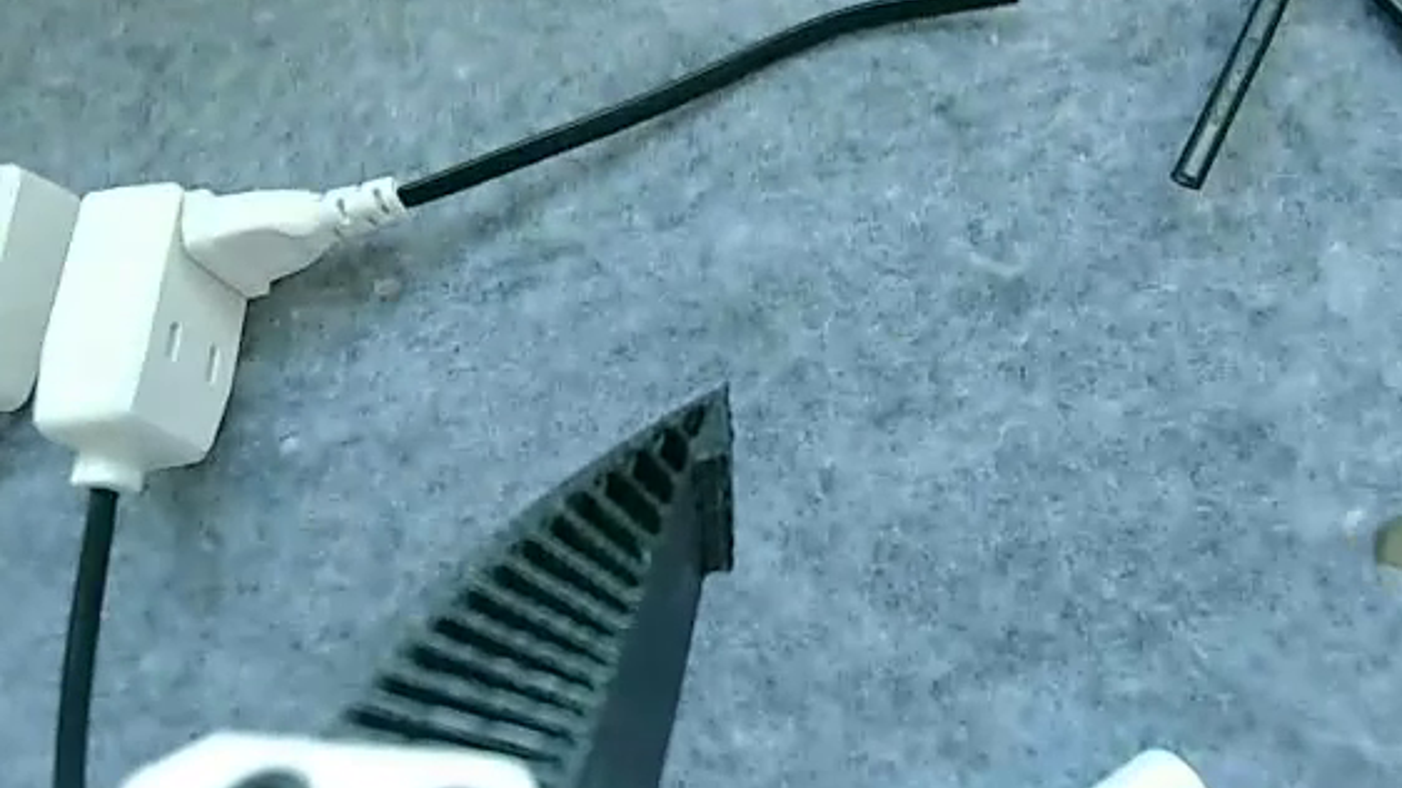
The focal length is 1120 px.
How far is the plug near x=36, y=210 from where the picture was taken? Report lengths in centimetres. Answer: 24cm.
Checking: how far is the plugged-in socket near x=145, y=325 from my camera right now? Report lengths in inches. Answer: 8in.
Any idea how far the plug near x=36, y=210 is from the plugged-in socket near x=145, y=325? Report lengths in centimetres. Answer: 6cm.
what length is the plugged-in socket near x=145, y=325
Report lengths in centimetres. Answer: 6cm.
